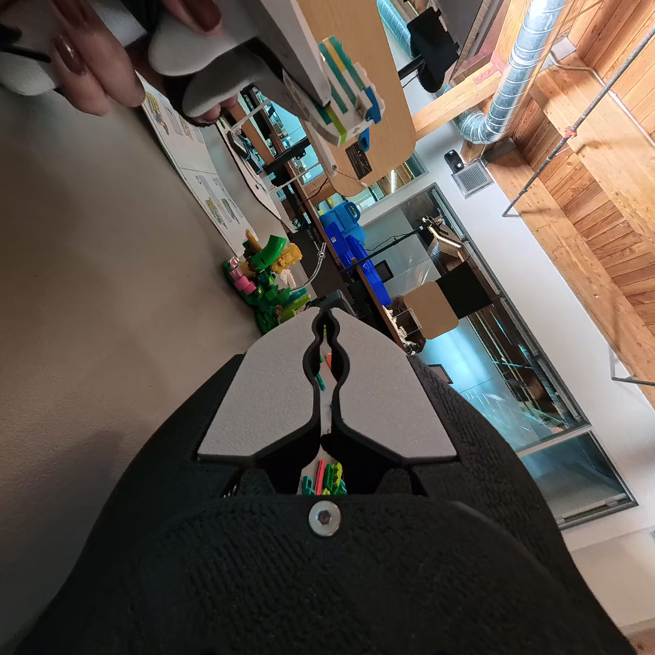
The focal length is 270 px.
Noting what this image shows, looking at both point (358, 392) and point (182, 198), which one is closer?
point (358, 392)

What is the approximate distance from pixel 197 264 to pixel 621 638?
0.238m

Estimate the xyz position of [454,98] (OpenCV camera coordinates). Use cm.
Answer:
(123.8, -222.6, 267.1)

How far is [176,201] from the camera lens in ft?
0.742

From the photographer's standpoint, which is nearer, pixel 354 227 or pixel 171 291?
pixel 171 291

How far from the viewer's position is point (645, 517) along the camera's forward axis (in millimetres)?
3142

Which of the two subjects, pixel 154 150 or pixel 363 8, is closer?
pixel 154 150

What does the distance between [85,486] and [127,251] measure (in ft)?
0.376

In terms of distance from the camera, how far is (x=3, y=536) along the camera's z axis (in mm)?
65

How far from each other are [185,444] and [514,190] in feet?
15.564

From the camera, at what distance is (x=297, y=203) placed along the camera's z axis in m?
2.286

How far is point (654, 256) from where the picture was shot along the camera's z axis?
2706mm

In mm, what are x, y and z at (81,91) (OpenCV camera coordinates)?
(-114, -109, 127)

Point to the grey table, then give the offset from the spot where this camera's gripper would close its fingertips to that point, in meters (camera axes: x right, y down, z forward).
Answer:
(88,284), offset (-0.101, -0.010, -0.027)

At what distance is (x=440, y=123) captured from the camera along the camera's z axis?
2.793 m

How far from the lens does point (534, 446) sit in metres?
3.413

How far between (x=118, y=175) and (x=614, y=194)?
11.701ft

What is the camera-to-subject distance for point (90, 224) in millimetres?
134
